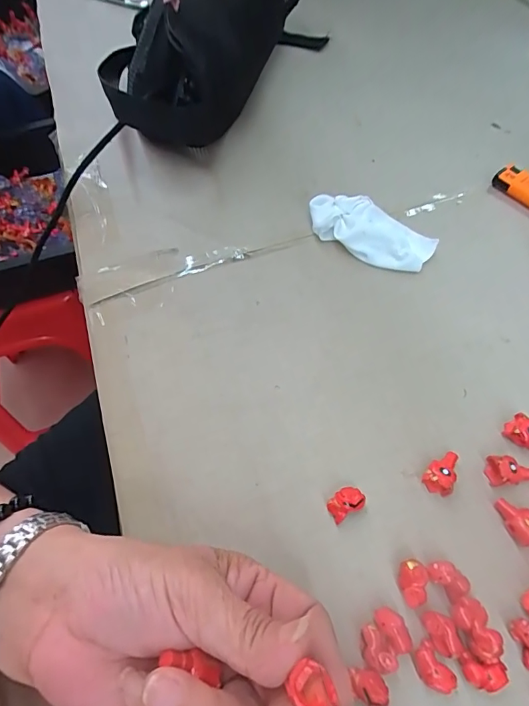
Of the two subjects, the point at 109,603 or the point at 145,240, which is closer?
the point at 109,603

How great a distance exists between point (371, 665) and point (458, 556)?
2.85 inches

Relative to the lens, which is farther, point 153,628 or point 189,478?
point 189,478

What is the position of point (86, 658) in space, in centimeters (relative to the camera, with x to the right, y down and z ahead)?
(-7.0, 12.0, 17.2)

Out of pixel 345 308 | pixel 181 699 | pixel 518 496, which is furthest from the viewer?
pixel 345 308

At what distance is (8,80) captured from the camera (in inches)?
26.80

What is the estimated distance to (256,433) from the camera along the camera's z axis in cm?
27.2

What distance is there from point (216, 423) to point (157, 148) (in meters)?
0.261

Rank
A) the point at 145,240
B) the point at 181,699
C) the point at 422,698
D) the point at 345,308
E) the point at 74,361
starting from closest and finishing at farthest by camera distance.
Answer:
the point at 181,699 → the point at 422,698 → the point at 345,308 → the point at 145,240 → the point at 74,361

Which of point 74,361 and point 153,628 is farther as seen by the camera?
point 74,361

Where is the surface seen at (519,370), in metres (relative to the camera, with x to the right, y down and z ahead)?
(0.168, 0.012, 0.289)

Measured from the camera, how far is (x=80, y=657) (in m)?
0.172

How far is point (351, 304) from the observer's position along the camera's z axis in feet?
1.037

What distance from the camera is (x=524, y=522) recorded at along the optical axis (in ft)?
0.763

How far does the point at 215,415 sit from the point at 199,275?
11.4 centimetres

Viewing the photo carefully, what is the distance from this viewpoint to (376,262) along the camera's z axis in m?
0.328

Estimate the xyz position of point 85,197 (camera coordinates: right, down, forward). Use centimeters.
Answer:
(-15.6, -13.6, 38.2)

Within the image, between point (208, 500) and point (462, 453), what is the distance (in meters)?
0.153

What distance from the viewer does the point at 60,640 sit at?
0.569 ft

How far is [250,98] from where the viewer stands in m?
0.448

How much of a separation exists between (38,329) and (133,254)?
1.336 ft

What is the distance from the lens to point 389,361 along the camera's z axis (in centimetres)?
29.4

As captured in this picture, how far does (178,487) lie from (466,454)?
0.174m
